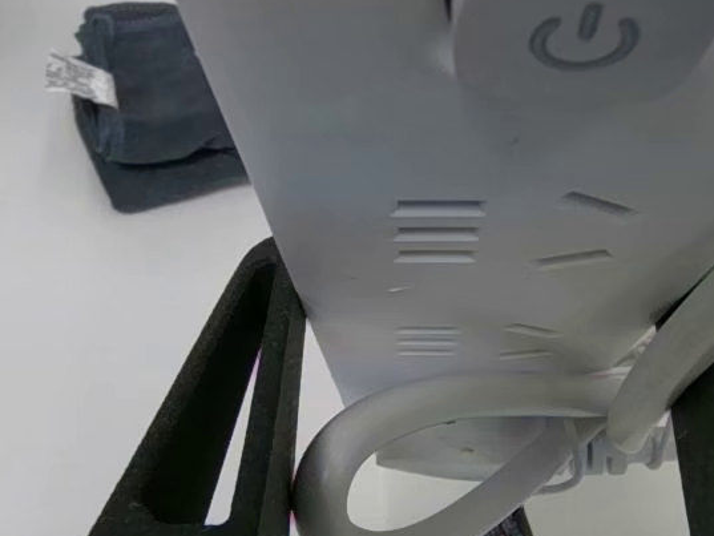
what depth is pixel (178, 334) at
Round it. Close to 41 centimetres.
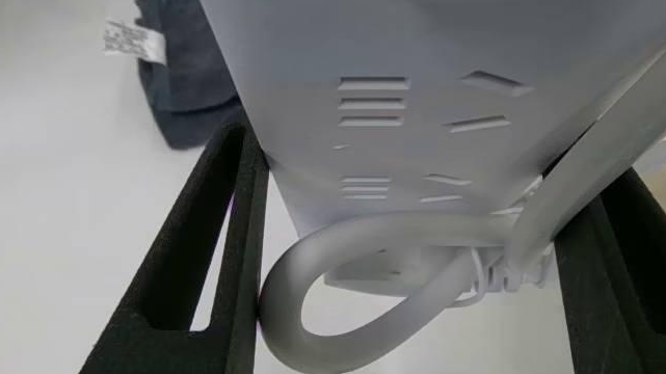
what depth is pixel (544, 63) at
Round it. Close to 8 centimetres.
